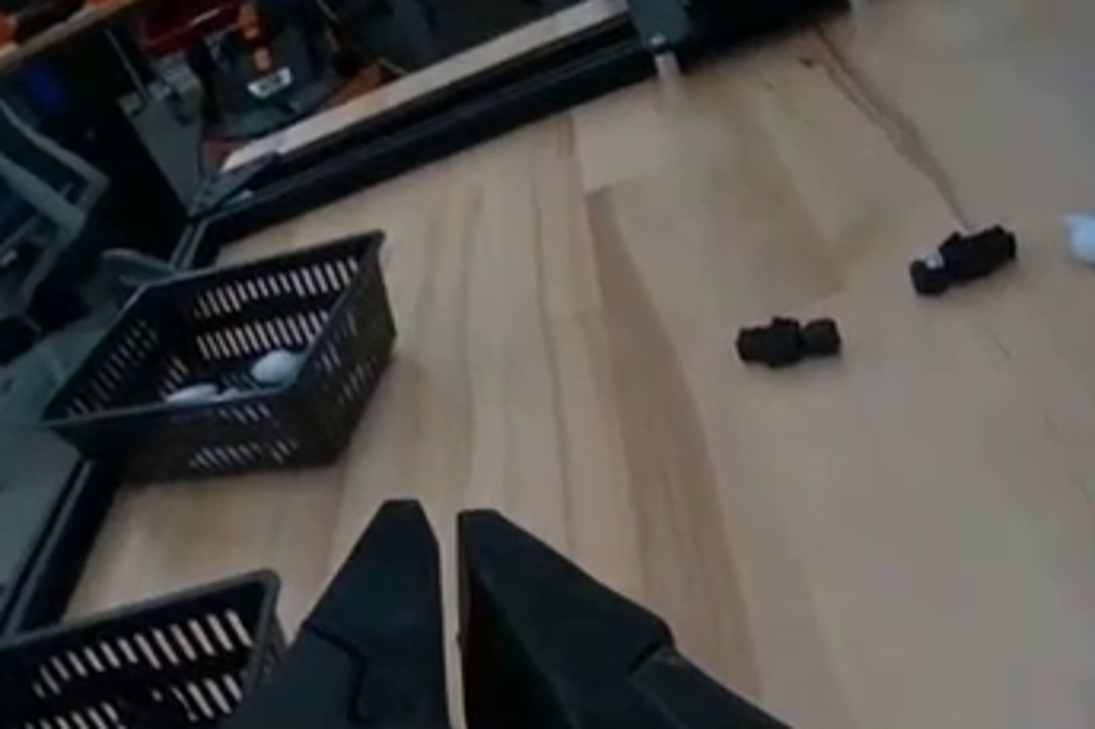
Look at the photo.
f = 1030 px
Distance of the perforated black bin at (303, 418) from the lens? Roughly 42.1 centimeters.
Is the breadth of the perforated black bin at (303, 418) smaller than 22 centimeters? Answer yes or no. Yes.
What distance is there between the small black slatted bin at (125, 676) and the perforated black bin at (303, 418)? Roughly 12.7 centimeters.
